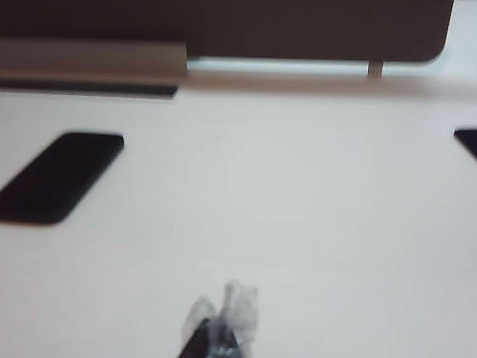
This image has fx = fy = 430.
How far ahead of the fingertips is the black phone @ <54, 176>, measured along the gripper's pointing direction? 311 millimeters
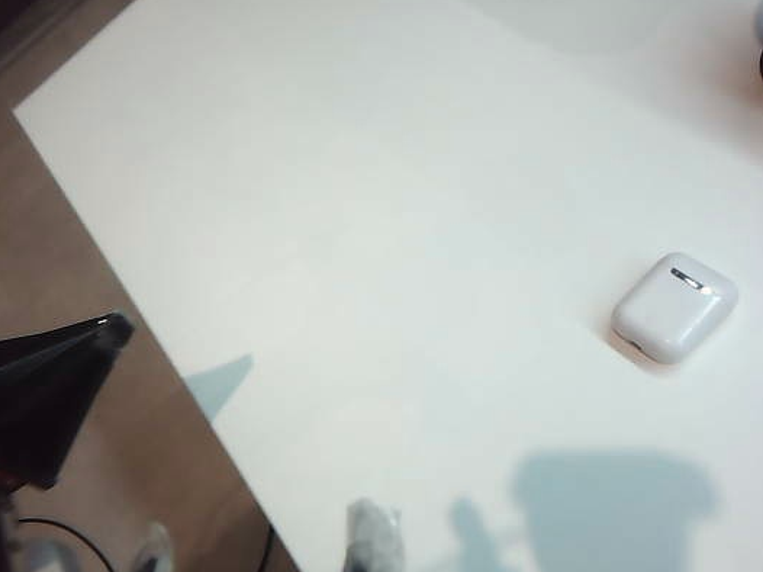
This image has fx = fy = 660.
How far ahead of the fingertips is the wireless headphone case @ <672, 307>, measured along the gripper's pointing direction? 233 millimeters
